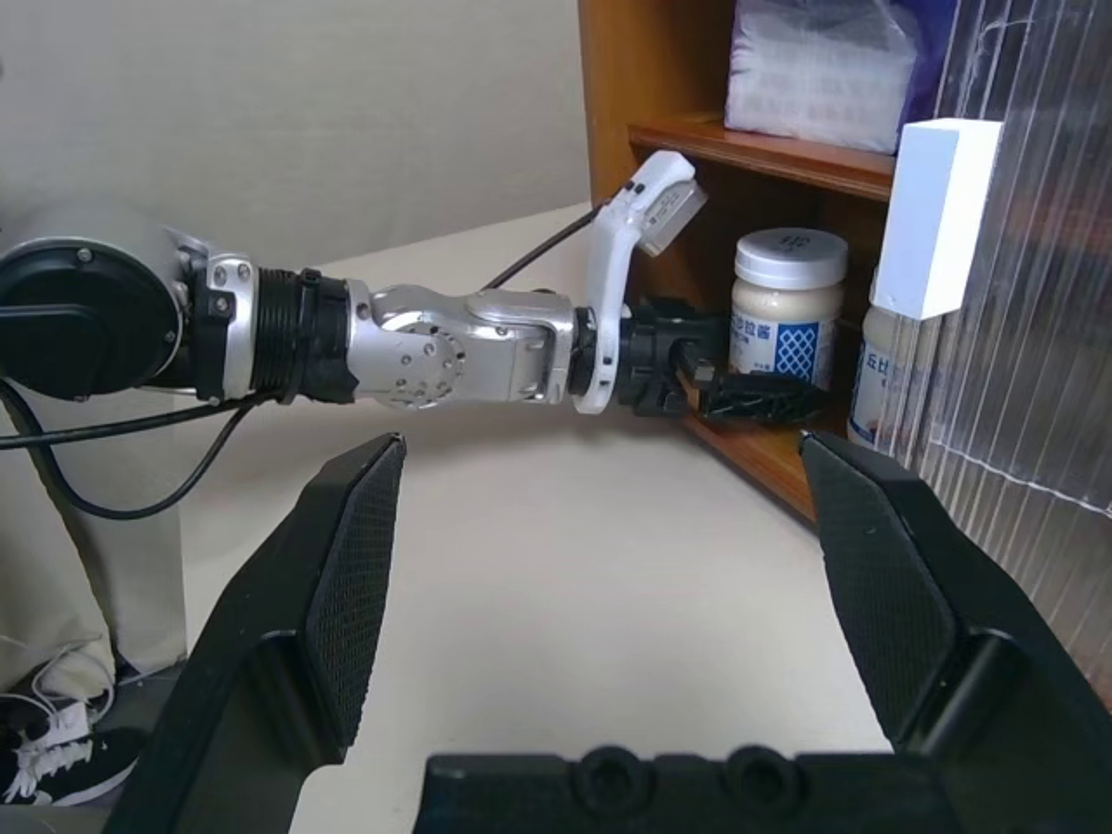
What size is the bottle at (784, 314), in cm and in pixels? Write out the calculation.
Actual size: about 7.3 cm
Endpoints: (778, 372), (794, 229)
Size in the image = sqrt((794 - 778)^2 + (372 - 229)^2) = 144 px
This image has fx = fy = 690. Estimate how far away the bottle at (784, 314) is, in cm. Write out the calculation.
Distance = focal length * actual size / size in the image = 690 * 7.3 / 144 = 35.0 cm
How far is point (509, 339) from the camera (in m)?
0.32
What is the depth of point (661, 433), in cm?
41.0
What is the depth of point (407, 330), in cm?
30.1
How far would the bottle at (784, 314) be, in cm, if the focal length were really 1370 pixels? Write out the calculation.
Distance = focal length * actual size / size in the image = 1370 * 7.3 / 144 = 69.5 cm
